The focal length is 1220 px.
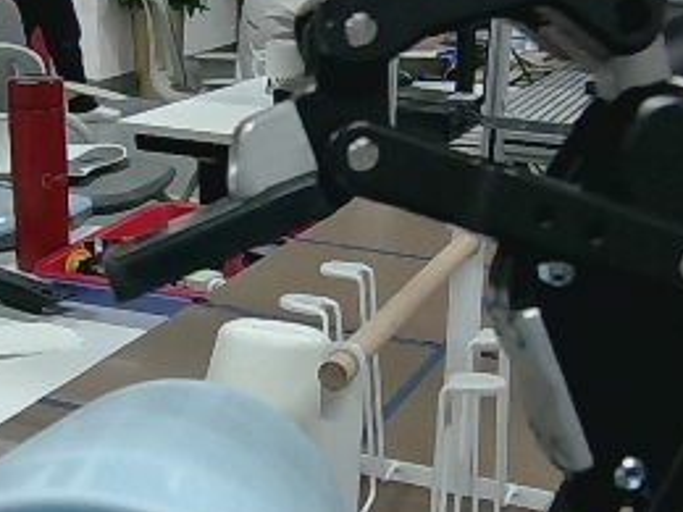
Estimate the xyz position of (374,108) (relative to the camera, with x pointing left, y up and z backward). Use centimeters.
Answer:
(-0.5, 2.3, -19.3)

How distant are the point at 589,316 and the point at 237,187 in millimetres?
59

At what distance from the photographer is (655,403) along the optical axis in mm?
197

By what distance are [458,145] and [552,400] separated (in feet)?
0.157

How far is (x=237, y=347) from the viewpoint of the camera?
57.7 centimetres

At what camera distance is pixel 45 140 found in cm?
134.4

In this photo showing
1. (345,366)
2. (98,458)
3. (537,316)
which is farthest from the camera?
(345,366)

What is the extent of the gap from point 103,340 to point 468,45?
3.381 feet

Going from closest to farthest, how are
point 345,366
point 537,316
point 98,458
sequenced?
point 98,458
point 537,316
point 345,366

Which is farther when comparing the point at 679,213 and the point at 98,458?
the point at 679,213

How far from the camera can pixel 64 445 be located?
0.171 meters

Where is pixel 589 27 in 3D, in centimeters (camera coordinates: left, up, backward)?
(-3.9, 3.6, -19.4)

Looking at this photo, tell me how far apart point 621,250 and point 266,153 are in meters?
0.057

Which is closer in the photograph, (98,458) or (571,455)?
(98,458)

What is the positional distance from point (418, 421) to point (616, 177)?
69.8 cm

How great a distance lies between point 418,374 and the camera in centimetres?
96.7

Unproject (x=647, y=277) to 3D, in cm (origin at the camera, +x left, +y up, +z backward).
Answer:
(-4.8, -0.3, -19.2)

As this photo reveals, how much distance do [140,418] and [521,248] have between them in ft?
0.215

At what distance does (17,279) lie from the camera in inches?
50.75

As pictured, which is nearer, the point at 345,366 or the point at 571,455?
the point at 571,455

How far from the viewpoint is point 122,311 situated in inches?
50.09

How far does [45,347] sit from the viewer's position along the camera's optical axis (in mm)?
1179

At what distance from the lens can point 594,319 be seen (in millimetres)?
194
